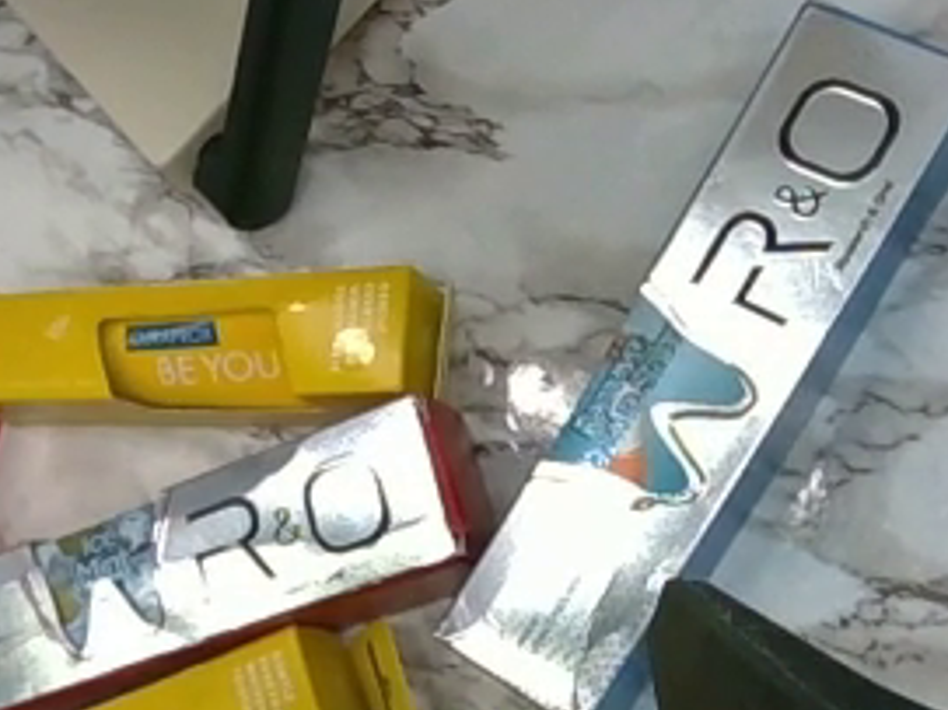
Q: For a person standing where the camera is and facing the same way, which hand, left or right, is farther from the yellow toothpaste box @ x=323, y=341?
A: Right.
Q: Pulling the silver box @ x=851, y=138 toward the side edge of the photo it's farthest from: left or right?
A: Left.
Q: Which side of the silver box @ x=851, y=138 would you tap to send it away from the middle of the picture, right or left?
A: Left.
Q: Which side of centre, left or right, is the only one the yellow toothpaste box @ x=323, y=341 is absent from?
A: Right.
